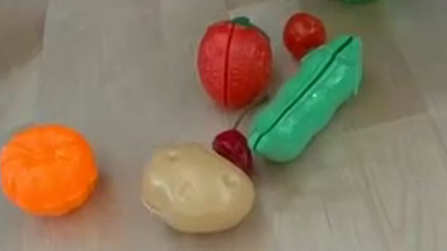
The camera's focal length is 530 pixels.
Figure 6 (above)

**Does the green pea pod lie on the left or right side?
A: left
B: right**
B: right

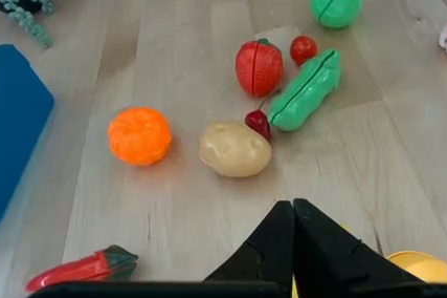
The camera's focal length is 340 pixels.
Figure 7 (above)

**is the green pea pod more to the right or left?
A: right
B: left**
A: right

